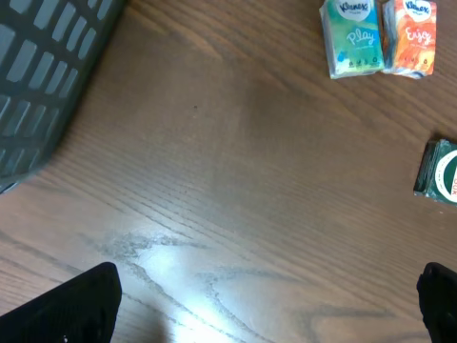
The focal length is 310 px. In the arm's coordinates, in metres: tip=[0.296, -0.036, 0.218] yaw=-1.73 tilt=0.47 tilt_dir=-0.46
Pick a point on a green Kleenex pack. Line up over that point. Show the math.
Green Kleenex pack: pixel (350, 18)
Spot straight below the gripper: (233, 202)
Offset right in the picture: about 0.111 m
Offset up in the picture: about 0.182 m
Picture right, in the arm's axes = (cos(yaw), sin(yaw)) = (cos(-1.73), sin(-1.73)) = (-0.159, -0.987)
Picture up, in the arm's axes = (-sin(yaw), cos(yaw)) = (0.987, -0.159)
Move = offset right * picture right + offset up * picture up = 0.111 * (-0.159, -0.987) + 0.182 * (0.987, -0.159) = (0.162, -0.138) m
Target = tip + move = (0.296, -0.036) + (0.162, -0.138) = (0.458, -0.174) m
Distance to move = sqrt(0.162^2 + (-0.138)^2) = 0.213 m
Lined up before the move (within 0.02 m)? 0.213 >= 0.02, so no
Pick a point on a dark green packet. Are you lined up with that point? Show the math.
Dark green packet: pixel (449, 182)
Spot straight below the gripper: (233, 202)
Offset right in the picture: about 0.224 m
Offset up in the picture: about 0.022 m
Picture right, in the arm's axes = (cos(yaw), sin(yaw)) = (cos(-1.73), sin(-1.73)) = (-0.159, -0.987)
Picture up, in the arm's axes = (-sin(yaw), cos(yaw)) = (0.987, -0.159)
Move = offset right * picture right + offset up * picture up = 0.224 * (-0.159, -0.987) + 0.022 * (0.987, -0.159) = (-0.014, -0.225) m
Target = tip + move = (0.296, -0.036) + (-0.014, -0.225) = (0.282, -0.261) m
Distance to move = sqrt((-0.014)^2 + (-0.225)^2) = 0.225 m
Lined up (within 0.02 m)? 0.225 >= 0.02, so no
